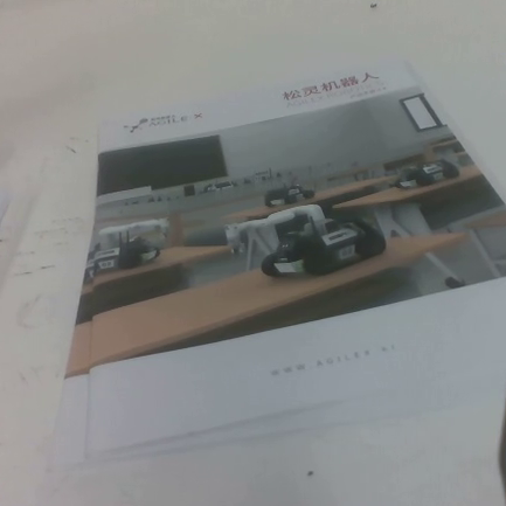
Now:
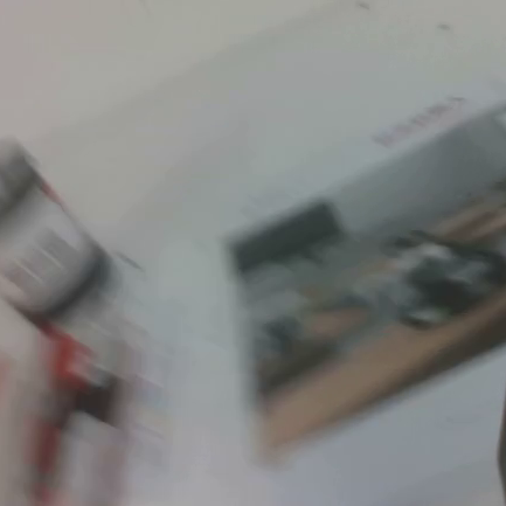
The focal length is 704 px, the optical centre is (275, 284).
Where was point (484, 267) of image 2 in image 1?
[356, 236]
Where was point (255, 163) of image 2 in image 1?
[152, 83]
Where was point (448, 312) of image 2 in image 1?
[310, 271]
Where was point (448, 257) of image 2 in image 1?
[323, 220]
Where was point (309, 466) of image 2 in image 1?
[124, 390]
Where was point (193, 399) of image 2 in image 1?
[16, 299]
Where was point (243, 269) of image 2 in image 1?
[110, 182]
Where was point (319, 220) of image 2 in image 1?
[203, 154]
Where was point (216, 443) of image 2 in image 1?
[29, 349]
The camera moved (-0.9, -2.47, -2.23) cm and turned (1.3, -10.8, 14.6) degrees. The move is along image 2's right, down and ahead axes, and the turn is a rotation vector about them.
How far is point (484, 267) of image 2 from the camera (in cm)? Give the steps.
Match in image 1: (356, 236)
Lens distortion: small
With the camera's turn undone = (356, 236) rotated by (-1.3, 10.8, -14.6) degrees = (480, 214)
Disparity in y = 214 − 267 = -53 px
Pixels from centre = 214 − 284 = -70 px
Depth = (focal length × move down − pixels from centre × move ahead) ÷ disparity = (704 × (-2.47) − (-70) × (-2.23)) ÷ (-53) = (-1738.88 − 156.1) ÷ (-53) = -1894.98 ÷ (-53) = 35.8 cm
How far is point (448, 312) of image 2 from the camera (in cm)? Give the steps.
Match in image 1: (310, 271)
Lens distortion: small
With the camera's turn undone = (310, 271) rotated by (-1.3, 10.8, -14.6) degrees = (442, 261)
Disparity in y = 261 − 312 = -51 px
Pixels from centre = 261 − 284 = -23 px
Depth = (focal length × move down − pixels from centre × move ahead) ÷ disparity = (704 × (-2.47) − (-23) × (-2.23)) ÷ (-51) = (-1738.88 − 51.29) ÷ (-51) = -1790.17 ÷ (-51) = 35.1 cm
